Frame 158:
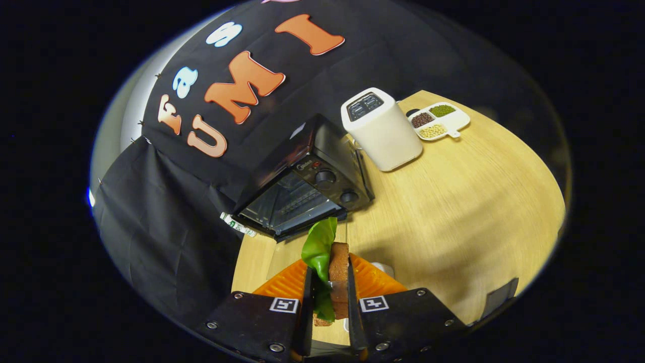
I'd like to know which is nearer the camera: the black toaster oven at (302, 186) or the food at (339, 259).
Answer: the food
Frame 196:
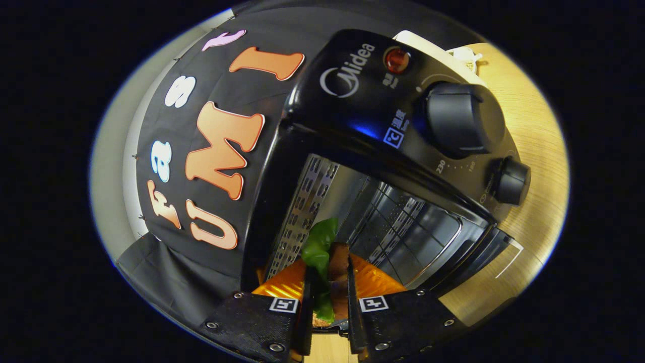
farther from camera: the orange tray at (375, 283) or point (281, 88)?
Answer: point (281, 88)
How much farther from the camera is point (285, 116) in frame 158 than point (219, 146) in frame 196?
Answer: 14.7 cm
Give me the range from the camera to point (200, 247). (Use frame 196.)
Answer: 68.5 cm
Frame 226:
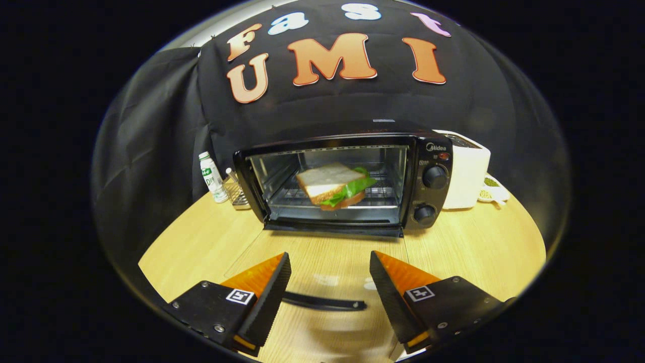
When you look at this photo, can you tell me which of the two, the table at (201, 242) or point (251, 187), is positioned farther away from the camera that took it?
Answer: the table at (201, 242)
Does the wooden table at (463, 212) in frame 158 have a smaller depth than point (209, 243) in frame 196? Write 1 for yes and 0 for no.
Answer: 1
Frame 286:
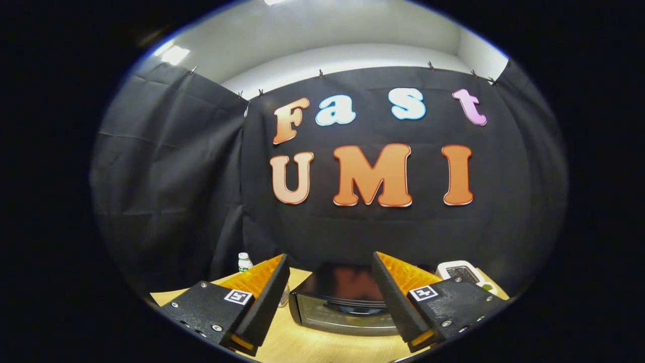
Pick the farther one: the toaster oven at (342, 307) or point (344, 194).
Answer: point (344, 194)
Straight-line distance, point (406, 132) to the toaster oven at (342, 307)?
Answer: 76.4 cm
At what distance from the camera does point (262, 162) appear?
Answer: 94.2 cm
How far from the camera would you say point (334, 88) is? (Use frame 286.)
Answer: 80.1 cm
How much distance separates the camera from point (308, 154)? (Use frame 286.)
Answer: 82.3 cm
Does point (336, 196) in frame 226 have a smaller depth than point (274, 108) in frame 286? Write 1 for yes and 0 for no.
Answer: 1
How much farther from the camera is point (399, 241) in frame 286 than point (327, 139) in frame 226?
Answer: 41.9 cm
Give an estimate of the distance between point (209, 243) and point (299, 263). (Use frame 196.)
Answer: 87.8 cm
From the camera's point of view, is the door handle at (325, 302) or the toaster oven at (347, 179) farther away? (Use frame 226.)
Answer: the toaster oven
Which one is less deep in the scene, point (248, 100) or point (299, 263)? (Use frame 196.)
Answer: point (299, 263)
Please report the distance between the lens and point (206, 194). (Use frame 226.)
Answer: 54.4 cm
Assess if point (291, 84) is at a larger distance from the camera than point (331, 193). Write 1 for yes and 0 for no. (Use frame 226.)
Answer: 1
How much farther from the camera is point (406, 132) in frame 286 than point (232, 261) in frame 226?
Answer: 38.1 cm
